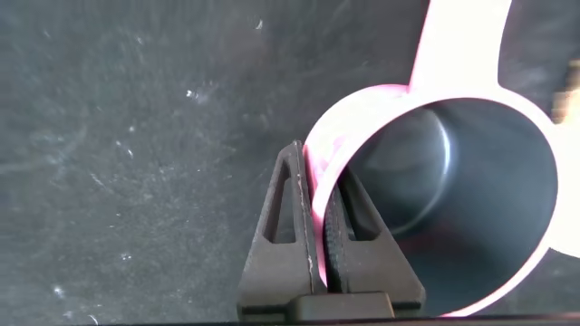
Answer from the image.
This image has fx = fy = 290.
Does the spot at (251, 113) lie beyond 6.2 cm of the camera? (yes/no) yes
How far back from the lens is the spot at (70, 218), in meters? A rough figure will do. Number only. 0.15
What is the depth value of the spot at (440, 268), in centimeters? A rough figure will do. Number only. 9
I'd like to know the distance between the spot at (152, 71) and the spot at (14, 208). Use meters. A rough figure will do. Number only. 0.10
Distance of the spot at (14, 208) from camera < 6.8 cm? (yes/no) no
